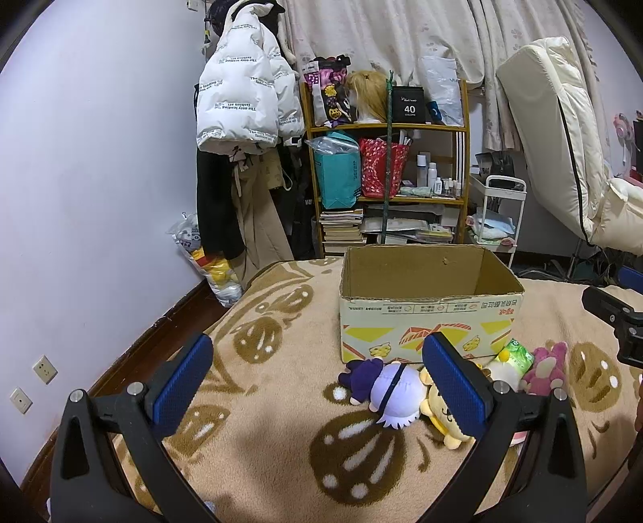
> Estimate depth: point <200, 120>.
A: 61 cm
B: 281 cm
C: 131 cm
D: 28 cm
A: 61 cm
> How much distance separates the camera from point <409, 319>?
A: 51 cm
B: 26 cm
B: 26 cm
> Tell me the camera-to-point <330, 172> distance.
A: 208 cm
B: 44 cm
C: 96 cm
C: 96 cm
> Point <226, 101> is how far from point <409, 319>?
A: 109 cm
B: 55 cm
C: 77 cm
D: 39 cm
C: 77 cm
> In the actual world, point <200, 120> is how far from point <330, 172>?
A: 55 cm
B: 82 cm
A: 55 cm
